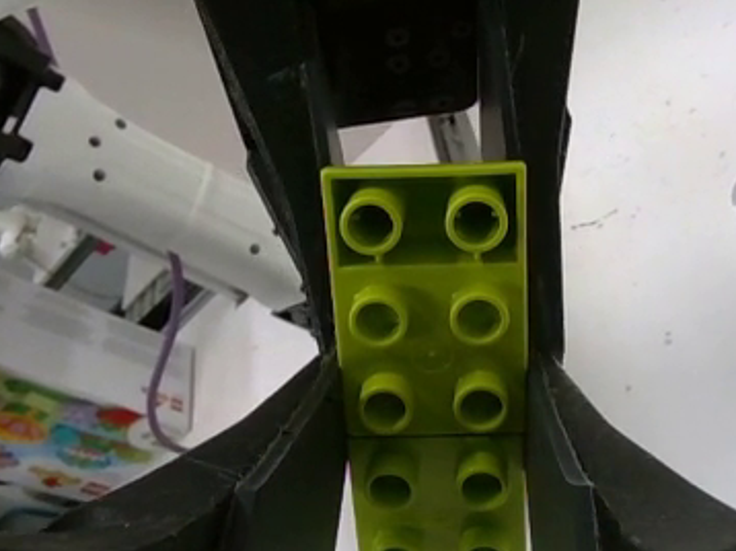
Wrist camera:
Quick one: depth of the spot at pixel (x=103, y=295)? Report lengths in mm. approx. 1441 mm
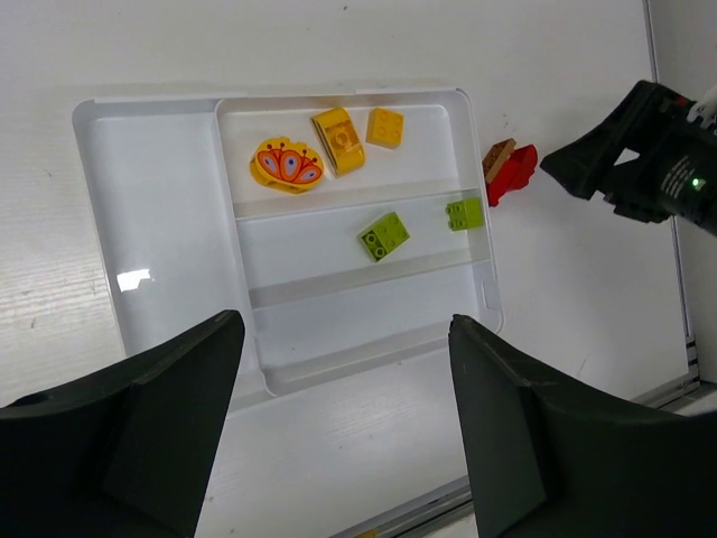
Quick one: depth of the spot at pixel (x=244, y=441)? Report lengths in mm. approx. 409 mm
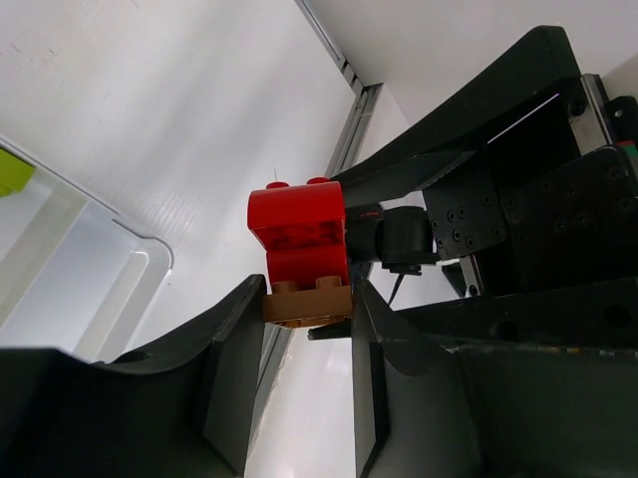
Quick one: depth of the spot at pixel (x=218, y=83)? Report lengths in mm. approx. 417 mm
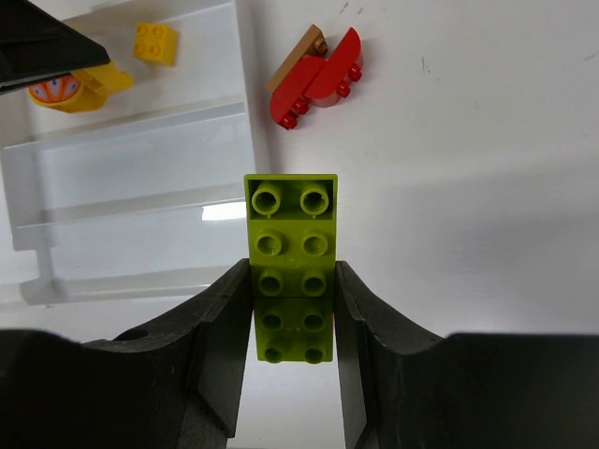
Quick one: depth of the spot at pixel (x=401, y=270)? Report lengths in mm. approx. 316 mm
